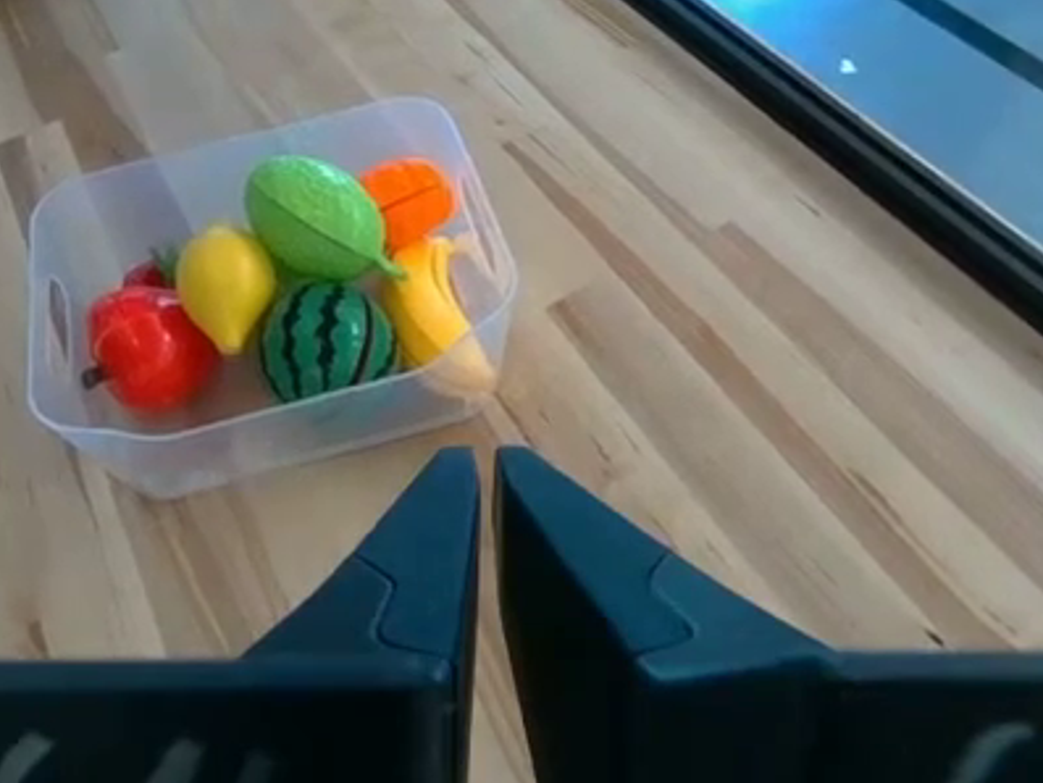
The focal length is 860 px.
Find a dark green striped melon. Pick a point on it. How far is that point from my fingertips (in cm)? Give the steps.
Where the fingertips would meet: at (497, 481), depth ≈ 10.9 cm
Dark green striped melon: at (329, 345), depth ≈ 36.5 cm
Ahead = object depth - fingertip depth = 36.5 - 10.9 = 25.6 cm
Right of the fingertips ≈ -4.7 cm
Down from the fingertips ≈ -1.4 cm
Total distance = √(ahead² + right² + down²) = √(25.6² + (-4.7)² + (-1.4)²) = 26.1 cm
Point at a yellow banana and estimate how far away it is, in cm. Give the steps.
Location: (424, 308)
Opposite edges: (397, 334), (462, 313)
Size in pixels = √((462 - 397)² + (334 - 313)²) = 68 px
Actual size ≈ 3.1 cm
Depth = focal length · actual size / size in pixels = 860 · 3.1 / 68 = 39.2 cm
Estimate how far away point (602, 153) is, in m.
0.495
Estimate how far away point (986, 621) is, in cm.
32.1
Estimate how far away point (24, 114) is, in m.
0.574
